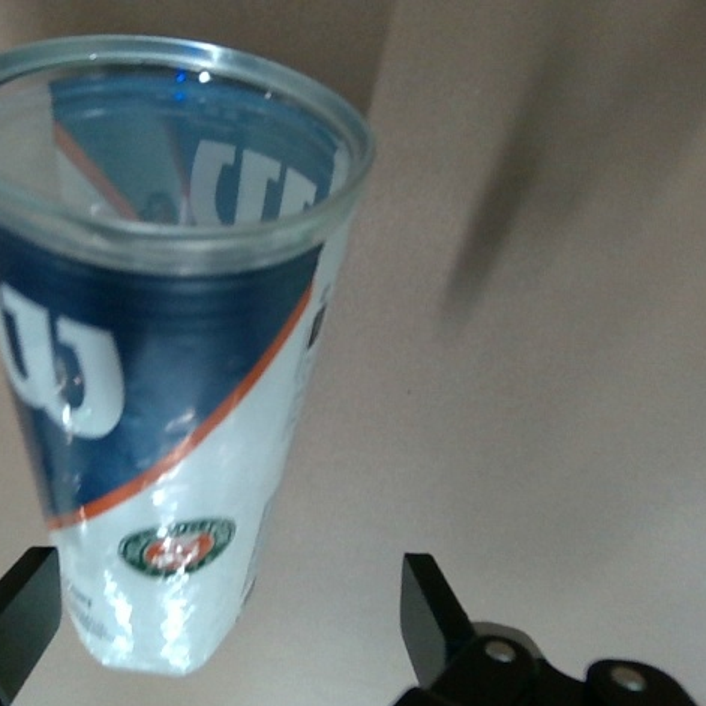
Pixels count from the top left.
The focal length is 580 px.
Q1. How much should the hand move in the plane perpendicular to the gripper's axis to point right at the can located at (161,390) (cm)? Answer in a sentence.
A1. In the plane at right angles to the fingers, the tool must move to align with the can located at (161,390) by 0.8 cm to the left and 6.4 cm up.

